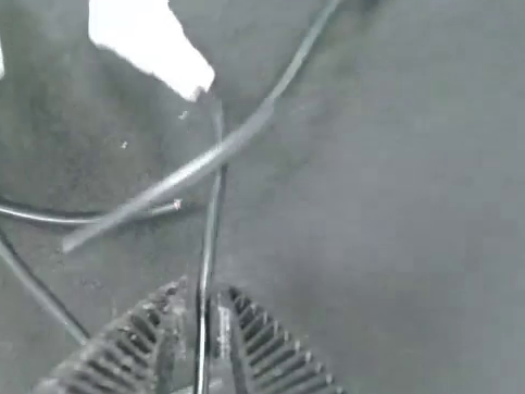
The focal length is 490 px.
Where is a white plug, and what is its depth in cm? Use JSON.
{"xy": [134, 22], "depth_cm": 16.6}
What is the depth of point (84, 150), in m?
0.175
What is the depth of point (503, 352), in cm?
22.6
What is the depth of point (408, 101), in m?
0.187
